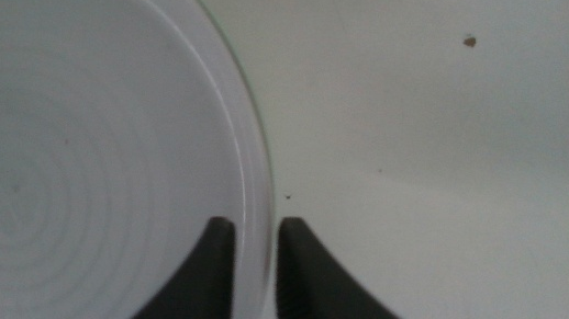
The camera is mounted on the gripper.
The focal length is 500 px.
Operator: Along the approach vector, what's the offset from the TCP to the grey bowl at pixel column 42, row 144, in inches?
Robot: approximately 2.3 inches
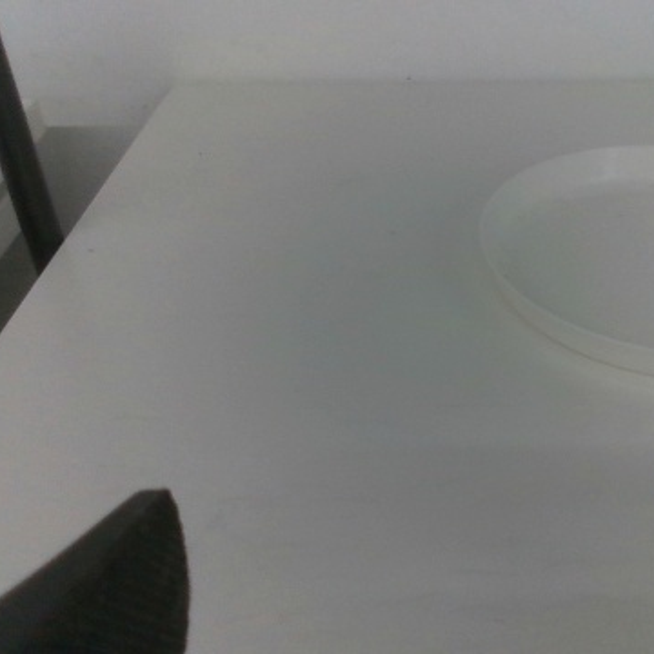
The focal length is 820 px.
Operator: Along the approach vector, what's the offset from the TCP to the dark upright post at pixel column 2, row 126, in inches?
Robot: approximately 11.7 inches
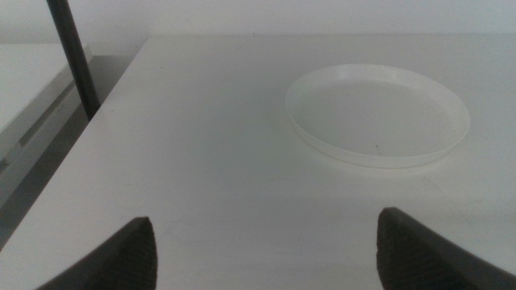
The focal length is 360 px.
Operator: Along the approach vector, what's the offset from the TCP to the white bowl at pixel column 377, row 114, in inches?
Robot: approximately 11.2 inches
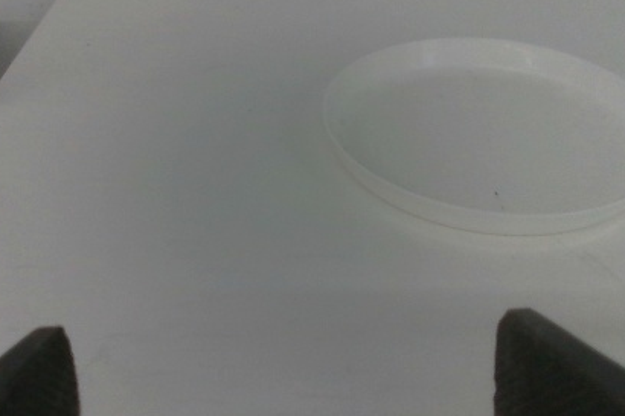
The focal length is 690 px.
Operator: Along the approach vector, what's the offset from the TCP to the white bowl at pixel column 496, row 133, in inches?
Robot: approximately 11.2 inches
